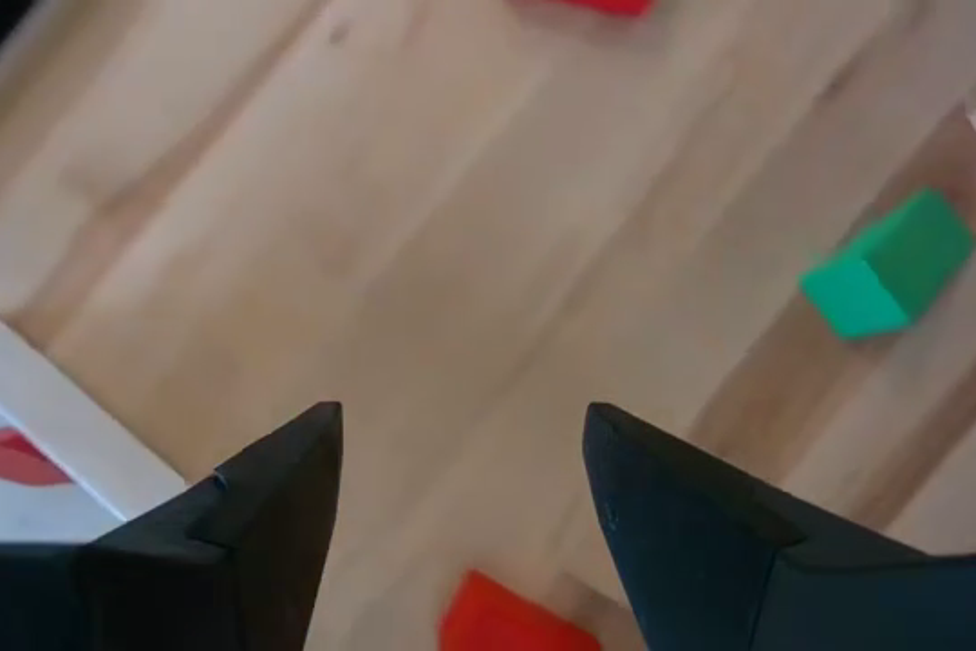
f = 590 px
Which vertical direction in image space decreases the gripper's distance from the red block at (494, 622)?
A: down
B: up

A

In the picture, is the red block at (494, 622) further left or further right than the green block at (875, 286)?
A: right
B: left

B

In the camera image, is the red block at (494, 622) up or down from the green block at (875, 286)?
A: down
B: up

A

